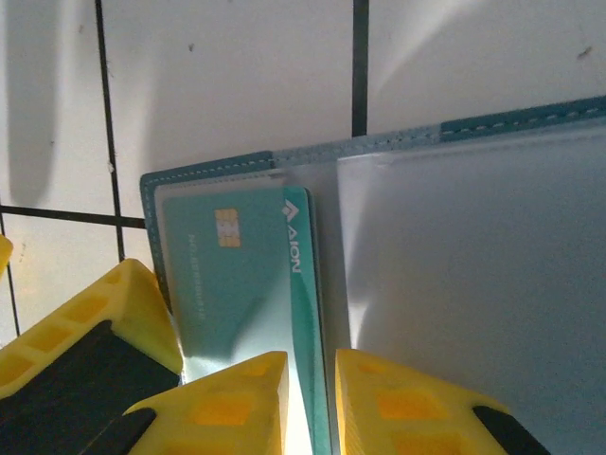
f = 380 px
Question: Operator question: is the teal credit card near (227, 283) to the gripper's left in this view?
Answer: Yes

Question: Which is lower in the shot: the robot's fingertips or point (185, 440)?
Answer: Point (185, 440)

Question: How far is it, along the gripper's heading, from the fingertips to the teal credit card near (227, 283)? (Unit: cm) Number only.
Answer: 2.4

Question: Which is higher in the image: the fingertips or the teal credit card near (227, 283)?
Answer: The teal credit card near (227, 283)

